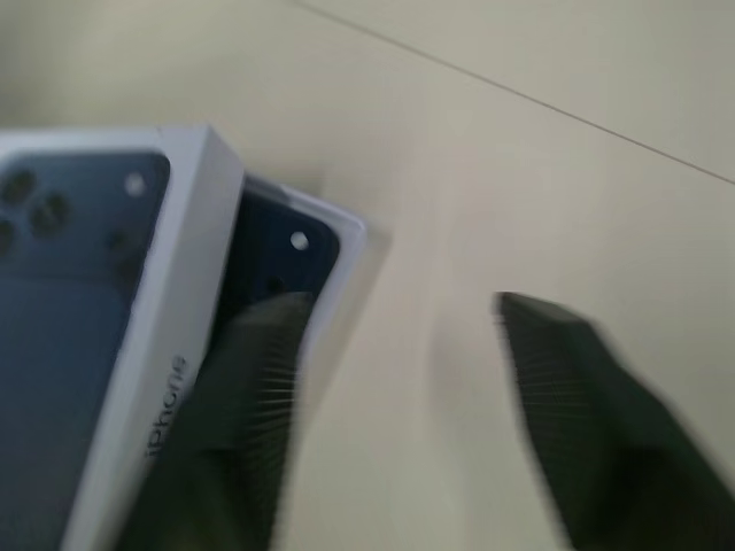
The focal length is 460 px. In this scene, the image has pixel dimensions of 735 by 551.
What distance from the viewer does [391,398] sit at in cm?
16.7

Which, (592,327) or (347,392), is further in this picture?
(347,392)

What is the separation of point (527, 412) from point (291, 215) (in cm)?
12.4

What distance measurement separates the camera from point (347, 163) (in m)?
0.206

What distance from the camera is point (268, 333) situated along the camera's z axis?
0.077 m

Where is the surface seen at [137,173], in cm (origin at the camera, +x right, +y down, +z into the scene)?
(-6.7, -3.0, 13.3)

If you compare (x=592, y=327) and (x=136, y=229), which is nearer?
(x=592, y=327)

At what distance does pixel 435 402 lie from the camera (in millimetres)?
164

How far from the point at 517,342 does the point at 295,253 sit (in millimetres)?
106

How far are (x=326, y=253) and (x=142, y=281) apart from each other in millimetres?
77

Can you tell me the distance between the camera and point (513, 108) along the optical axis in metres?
0.220

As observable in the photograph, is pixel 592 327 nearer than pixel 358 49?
Yes

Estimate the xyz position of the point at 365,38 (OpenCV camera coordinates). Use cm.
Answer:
(0.2, -12.5, 23.7)

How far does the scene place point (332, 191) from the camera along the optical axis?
20.0 cm

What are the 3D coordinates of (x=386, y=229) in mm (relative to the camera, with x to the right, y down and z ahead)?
(11, -20, 194)

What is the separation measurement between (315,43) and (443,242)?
131 mm

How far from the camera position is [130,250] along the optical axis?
0.124 m

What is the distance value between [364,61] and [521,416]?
200 mm

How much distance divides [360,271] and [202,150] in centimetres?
8.0

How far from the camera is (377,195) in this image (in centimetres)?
20.0

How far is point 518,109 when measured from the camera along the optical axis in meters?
0.220

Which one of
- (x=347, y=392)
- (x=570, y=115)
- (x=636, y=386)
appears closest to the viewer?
(x=636, y=386)

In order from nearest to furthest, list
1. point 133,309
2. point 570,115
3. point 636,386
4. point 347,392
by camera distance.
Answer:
point 636,386 → point 133,309 → point 347,392 → point 570,115
